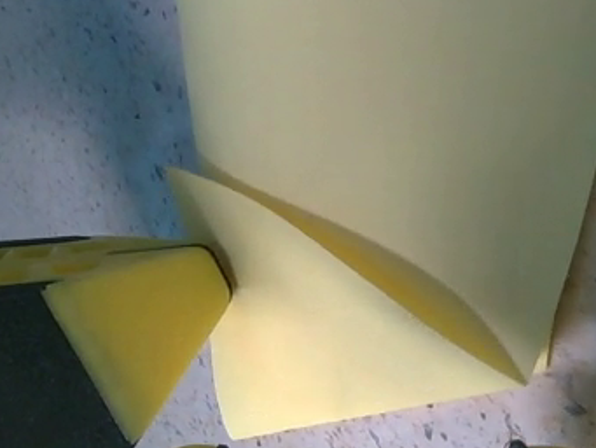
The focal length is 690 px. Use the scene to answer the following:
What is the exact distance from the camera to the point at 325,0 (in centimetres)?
10.6

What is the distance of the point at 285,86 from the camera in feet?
0.403

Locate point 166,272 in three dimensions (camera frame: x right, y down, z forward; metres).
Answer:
(-0.027, 0.010, 0.144)

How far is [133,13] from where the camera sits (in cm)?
16.7

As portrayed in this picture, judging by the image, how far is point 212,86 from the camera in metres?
0.145

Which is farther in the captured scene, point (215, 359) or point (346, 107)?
point (215, 359)

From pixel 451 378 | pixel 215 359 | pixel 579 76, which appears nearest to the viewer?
pixel 579 76

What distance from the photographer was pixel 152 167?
191 millimetres

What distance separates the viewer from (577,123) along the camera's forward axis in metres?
0.075

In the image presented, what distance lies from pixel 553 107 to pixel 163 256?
91mm

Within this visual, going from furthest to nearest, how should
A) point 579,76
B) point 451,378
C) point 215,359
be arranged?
point 215,359 → point 451,378 → point 579,76

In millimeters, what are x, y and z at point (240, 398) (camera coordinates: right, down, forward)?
(-15, 45, 180)

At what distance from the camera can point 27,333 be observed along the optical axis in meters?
0.127

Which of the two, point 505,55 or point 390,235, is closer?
point 505,55

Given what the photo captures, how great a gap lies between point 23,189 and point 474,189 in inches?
11.79

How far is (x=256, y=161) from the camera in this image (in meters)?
0.139

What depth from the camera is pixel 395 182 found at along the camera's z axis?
0.347 feet

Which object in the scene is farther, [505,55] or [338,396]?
[338,396]

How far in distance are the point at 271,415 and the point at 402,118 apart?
9.5 cm

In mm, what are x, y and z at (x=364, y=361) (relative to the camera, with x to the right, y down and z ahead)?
(13, 26, 127)

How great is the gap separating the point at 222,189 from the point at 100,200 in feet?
0.345
